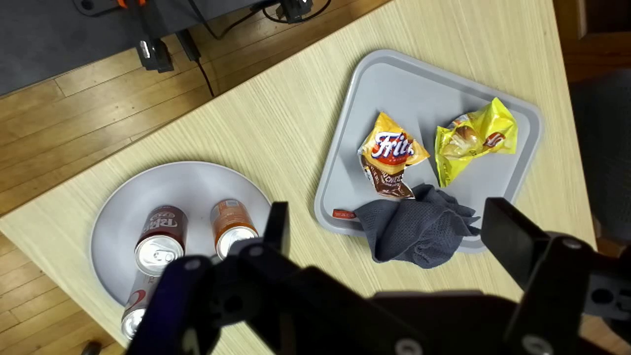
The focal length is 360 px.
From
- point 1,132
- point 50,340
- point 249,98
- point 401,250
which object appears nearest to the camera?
point 249,98

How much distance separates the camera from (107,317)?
0.550 metres

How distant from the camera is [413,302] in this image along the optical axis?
0.313ft

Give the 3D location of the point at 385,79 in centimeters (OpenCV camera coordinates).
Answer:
(10.7, -15.5, 57.0)

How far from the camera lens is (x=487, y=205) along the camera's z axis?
0.158m

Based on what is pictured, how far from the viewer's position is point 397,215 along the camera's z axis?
617mm

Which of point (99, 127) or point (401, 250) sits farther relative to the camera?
point (99, 127)

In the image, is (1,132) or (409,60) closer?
(409,60)

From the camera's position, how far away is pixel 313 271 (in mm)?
99

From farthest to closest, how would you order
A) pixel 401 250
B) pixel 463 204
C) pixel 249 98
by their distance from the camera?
pixel 463 204 > pixel 401 250 > pixel 249 98

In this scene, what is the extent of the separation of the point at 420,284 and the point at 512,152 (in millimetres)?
308

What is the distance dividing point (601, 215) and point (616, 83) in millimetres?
362

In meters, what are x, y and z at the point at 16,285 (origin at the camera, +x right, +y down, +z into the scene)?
(-0.965, 0.344, 1.157)

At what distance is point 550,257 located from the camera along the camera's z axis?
0.109 m

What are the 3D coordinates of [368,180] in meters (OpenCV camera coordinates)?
(0.086, 0.004, 0.620)

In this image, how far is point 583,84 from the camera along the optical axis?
106.6 centimetres

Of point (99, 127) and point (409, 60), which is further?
point (99, 127)

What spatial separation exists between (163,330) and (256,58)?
4.315ft

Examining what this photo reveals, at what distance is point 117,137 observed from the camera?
1.210 metres

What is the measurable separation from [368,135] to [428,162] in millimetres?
133

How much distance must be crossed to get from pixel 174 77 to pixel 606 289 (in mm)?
1290

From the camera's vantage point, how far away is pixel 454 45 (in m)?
0.595

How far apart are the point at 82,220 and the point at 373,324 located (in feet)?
1.772
